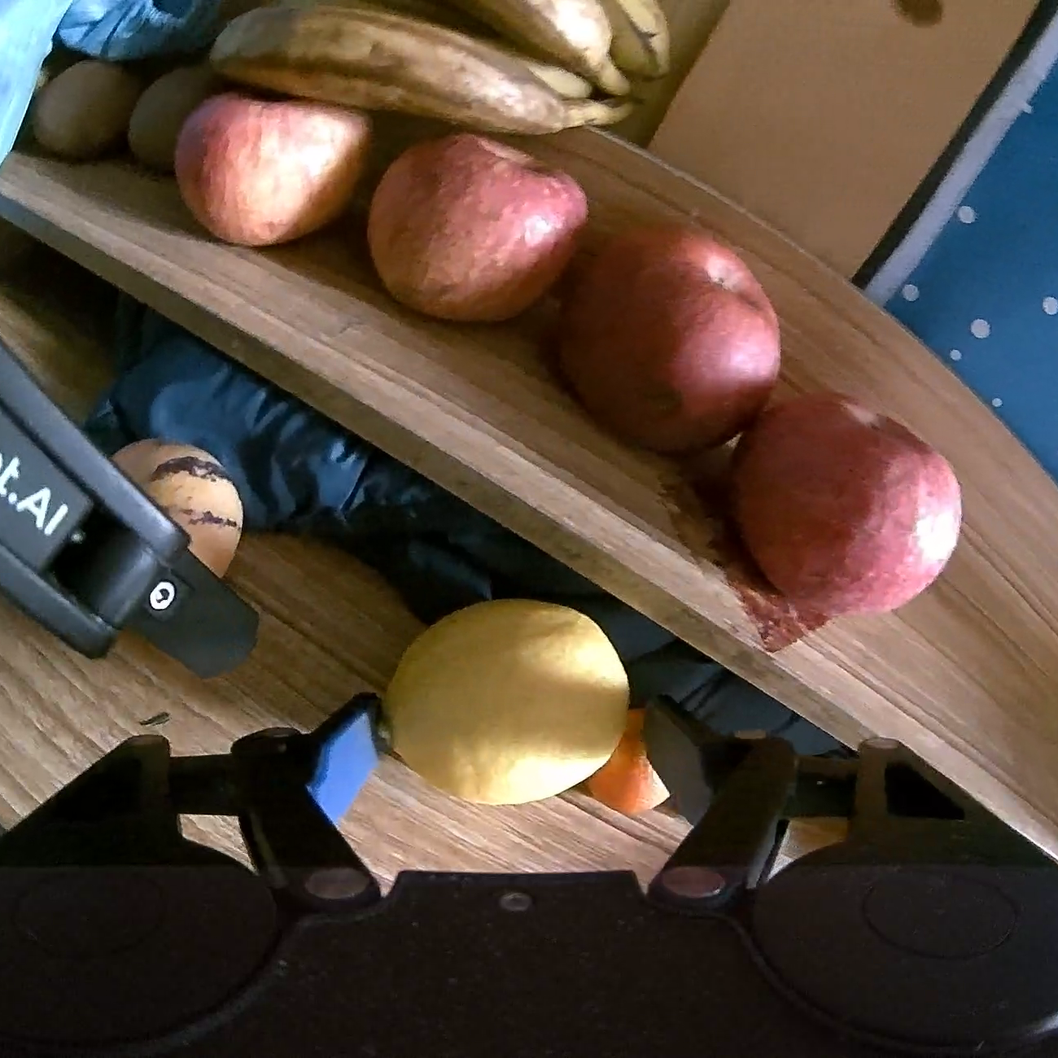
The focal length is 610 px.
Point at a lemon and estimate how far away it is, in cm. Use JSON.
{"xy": [506, 703], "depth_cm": 13.4}
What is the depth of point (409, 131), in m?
0.158
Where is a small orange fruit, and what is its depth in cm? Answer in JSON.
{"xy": [628, 784], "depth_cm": 16.4}
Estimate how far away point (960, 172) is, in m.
0.138
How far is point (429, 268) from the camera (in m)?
0.154
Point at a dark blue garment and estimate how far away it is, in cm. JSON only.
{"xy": [303, 475], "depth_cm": 16.8}
